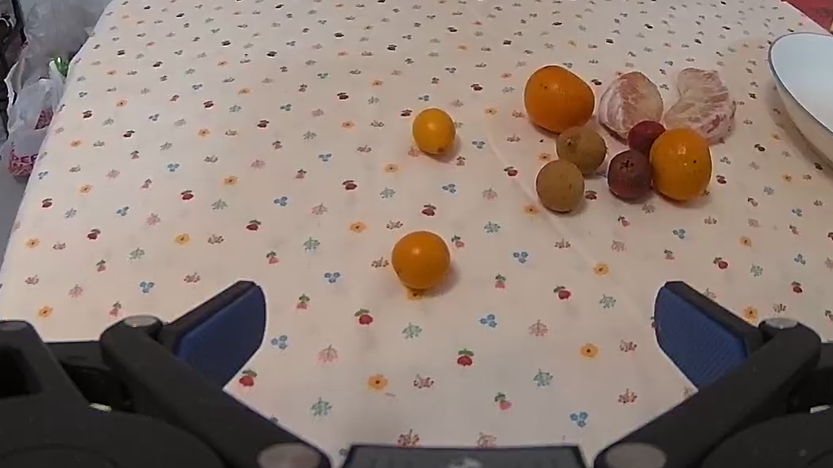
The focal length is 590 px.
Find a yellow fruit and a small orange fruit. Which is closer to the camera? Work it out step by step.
Yellow fruit: pixel (419, 259), depth ≈ 24.9 cm
Small orange fruit: pixel (555, 98), depth ≈ 34.1 cm
Depths: 24.9 < 34.1
Closer: yellow fruit
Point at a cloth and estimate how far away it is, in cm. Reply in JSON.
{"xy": [229, 129], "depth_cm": 33.8}
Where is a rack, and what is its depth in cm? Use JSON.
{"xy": [3, 51], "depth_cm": 138.5}
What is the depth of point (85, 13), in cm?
136.6
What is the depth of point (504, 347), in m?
0.24
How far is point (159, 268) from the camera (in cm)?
25.0
